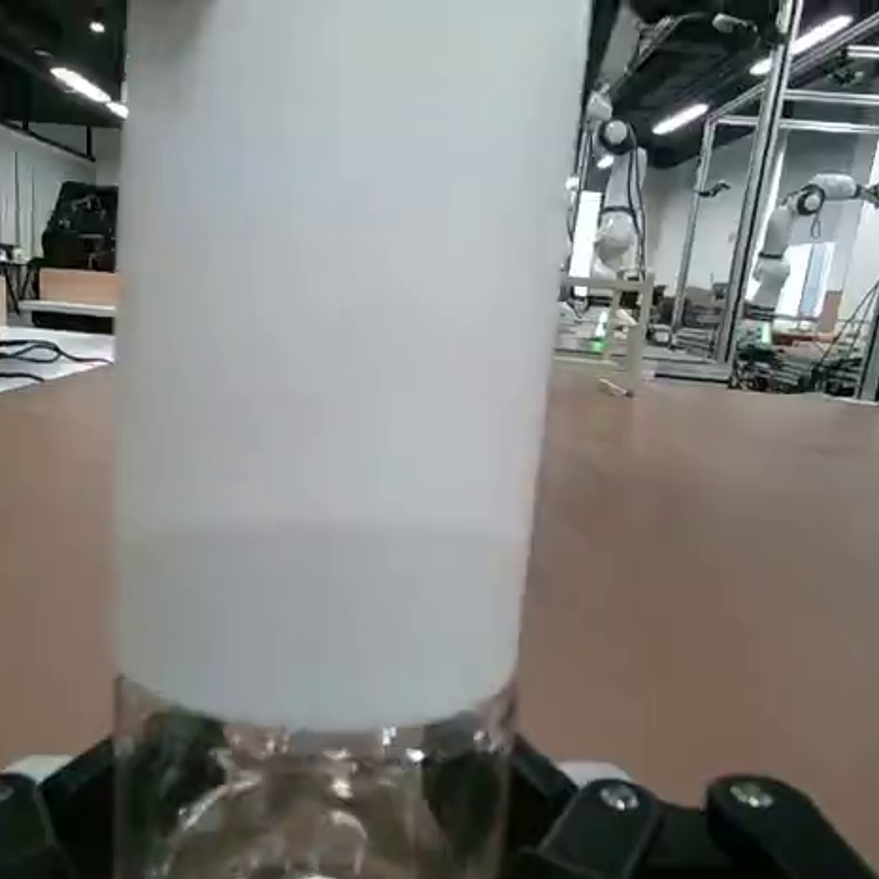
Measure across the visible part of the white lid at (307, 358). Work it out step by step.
Real size: about 5.3 cm
Edges: (118, 350), (548, 369)
Size in pixels = sqrt((548 - 118)^2 + (369 - 350)^2) = 430 px
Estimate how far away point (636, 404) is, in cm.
97.2
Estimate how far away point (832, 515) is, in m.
0.496
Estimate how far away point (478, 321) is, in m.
0.081
